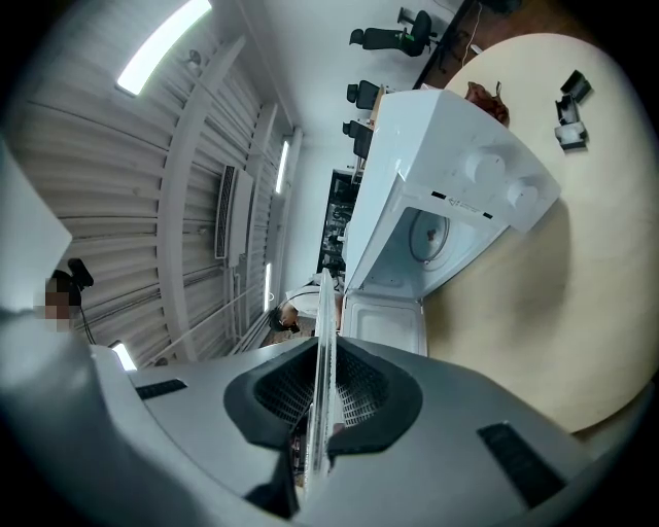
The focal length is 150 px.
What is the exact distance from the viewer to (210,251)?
2237mm

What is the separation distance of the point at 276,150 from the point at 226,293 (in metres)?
3.628

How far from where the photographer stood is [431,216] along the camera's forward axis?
1.260 feet

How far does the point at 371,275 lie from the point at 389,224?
27.8 centimetres

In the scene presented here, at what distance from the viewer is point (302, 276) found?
4.376 metres

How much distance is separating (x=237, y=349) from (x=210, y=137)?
3.806 m

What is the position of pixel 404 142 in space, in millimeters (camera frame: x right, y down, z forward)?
(88, -136, 140)

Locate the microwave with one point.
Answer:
(463,175)

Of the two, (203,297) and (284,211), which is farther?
(284,211)

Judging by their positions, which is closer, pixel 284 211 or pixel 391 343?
pixel 391 343

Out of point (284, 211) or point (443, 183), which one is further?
point (284, 211)

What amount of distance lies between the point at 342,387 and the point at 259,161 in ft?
11.725

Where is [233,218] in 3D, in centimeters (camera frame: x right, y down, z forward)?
(-148.8, -68.6, 222.1)

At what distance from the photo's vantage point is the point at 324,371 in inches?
3.62

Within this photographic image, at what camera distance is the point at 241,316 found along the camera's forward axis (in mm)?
3134

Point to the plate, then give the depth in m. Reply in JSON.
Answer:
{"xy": [323, 350], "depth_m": 0.095}

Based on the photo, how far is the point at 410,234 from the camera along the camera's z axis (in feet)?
1.645

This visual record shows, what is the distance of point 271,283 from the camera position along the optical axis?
165.86 inches

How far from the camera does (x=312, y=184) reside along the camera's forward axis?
3.924 m
